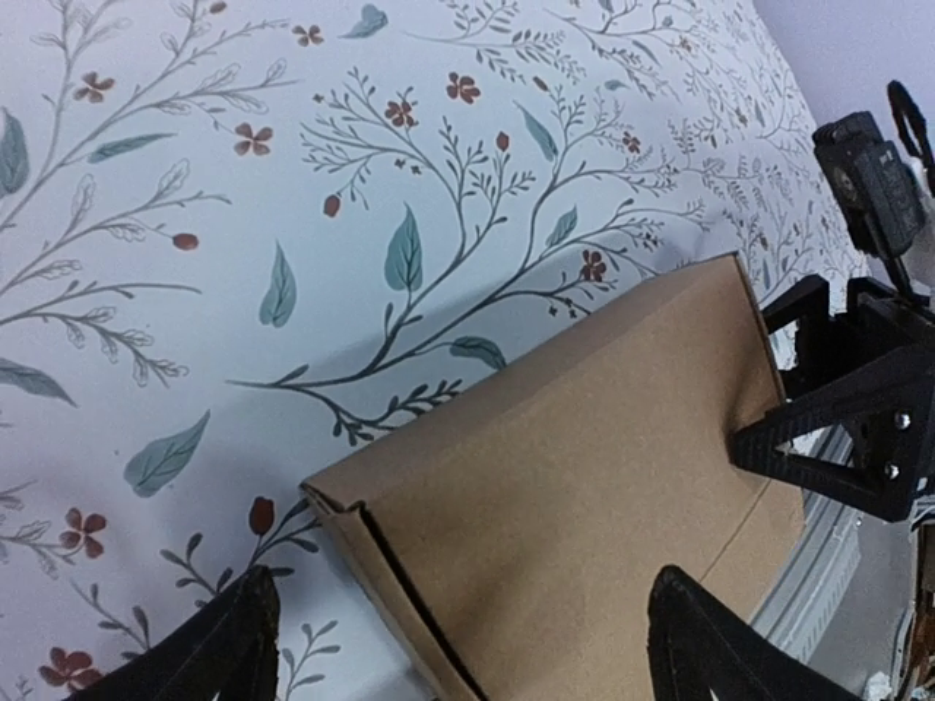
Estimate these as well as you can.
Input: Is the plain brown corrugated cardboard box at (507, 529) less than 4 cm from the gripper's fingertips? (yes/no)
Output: yes
